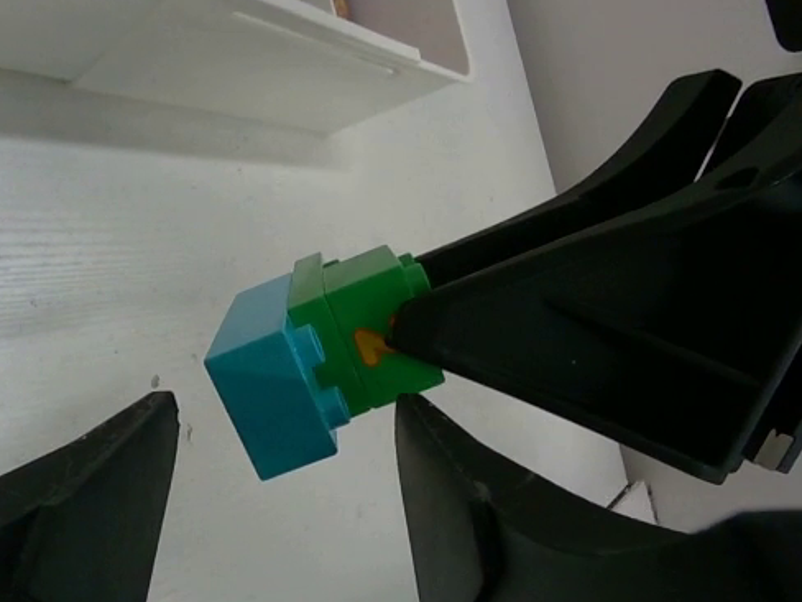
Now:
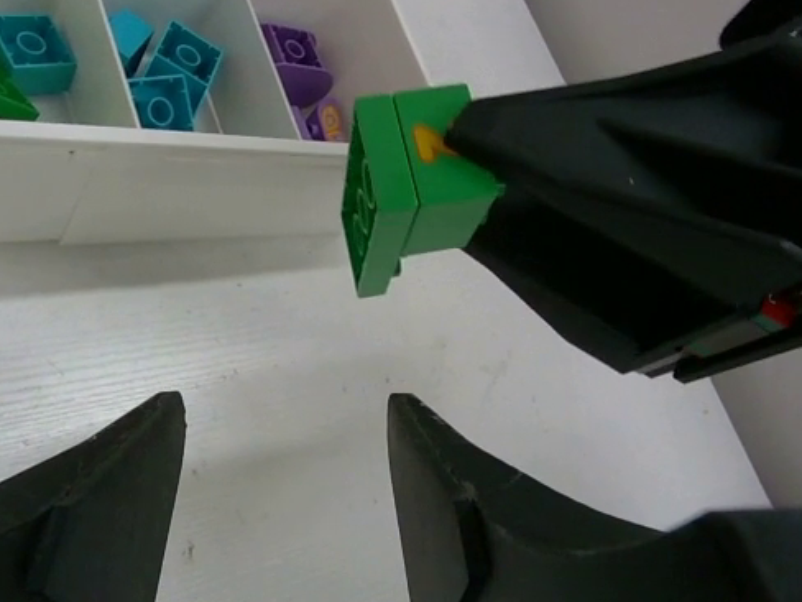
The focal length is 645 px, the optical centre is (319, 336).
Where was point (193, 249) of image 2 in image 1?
[199, 122]
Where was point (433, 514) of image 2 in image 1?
on the gripper
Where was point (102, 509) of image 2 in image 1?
on the gripper
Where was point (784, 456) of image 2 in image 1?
hidden
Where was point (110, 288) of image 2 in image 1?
[120, 148]
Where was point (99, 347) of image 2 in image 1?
[108, 211]
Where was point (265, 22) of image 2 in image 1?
out of view
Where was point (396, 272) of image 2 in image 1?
moved
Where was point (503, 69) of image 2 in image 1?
[471, 2]
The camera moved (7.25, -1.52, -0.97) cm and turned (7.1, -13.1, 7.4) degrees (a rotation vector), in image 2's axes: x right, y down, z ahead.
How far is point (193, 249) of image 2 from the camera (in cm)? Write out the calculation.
Same point in image 1: (199, 122)
Lens distortion: small
Corrected for the turn = (199, 122) rotated by (-7.1, 13.1, -7.4) degrees = (329, 218)
Parallax in x = 329 - 193 = 136 px
Pixels from centre = 329 - 319 = 10 px
Depth = (focal length * move right - pixels from centre * move ahead) / parallax = (645 * 7.25 - 10 * (-0.97)) / 136 = (4676.25 - (-9.7)) / 136 = 4685.95 / 136 = 34.5 cm
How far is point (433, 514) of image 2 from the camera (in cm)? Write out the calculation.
Same point in image 1: it moves with the camera, so can't triangulate
Depth by eye ≈ 10.1 cm
